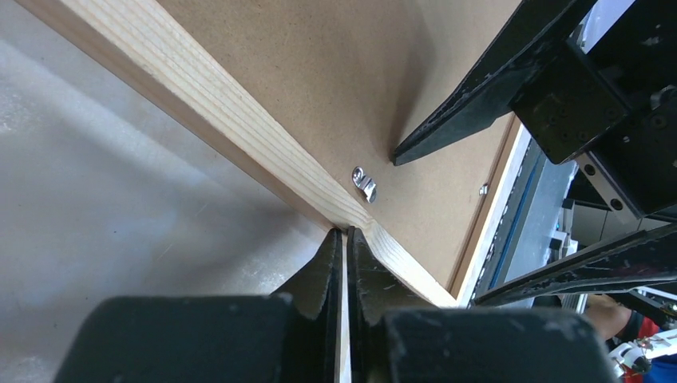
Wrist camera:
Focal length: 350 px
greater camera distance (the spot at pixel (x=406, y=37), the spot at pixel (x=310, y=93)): The spot at pixel (x=406, y=37)
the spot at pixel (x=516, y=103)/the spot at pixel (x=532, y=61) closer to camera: The spot at pixel (x=532, y=61)
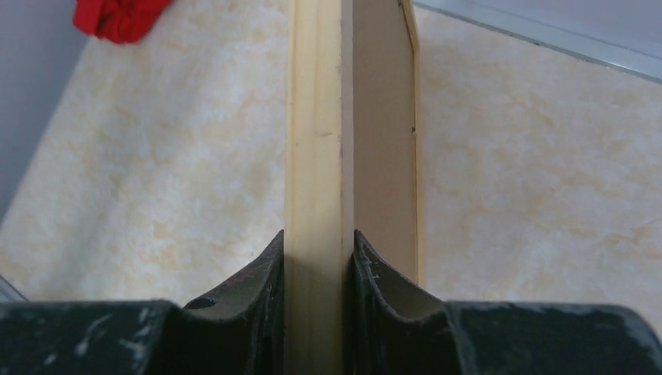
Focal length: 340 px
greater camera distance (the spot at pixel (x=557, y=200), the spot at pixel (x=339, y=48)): The spot at pixel (x=557, y=200)
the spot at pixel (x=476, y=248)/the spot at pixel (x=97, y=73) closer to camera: The spot at pixel (x=476, y=248)
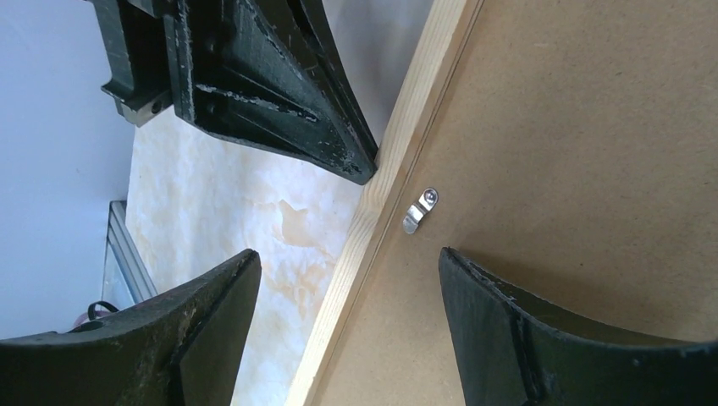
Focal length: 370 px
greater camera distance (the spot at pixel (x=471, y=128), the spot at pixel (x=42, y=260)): The spot at pixel (x=42, y=260)
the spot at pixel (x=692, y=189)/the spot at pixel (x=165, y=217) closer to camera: The spot at pixel (x=692, y=189)
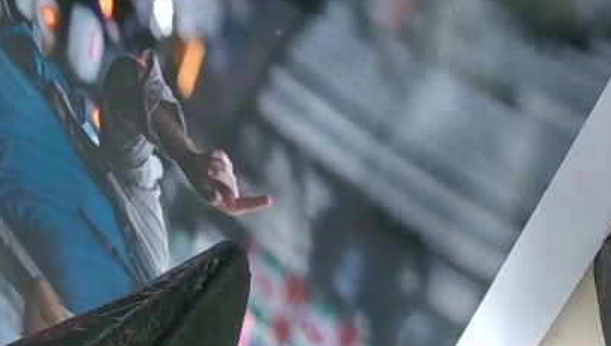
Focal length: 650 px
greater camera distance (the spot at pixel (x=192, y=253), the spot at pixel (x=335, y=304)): The spot at pixel (x=192, y=253)
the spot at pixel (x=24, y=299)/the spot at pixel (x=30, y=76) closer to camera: The spot at pixel (x=30, y=76)
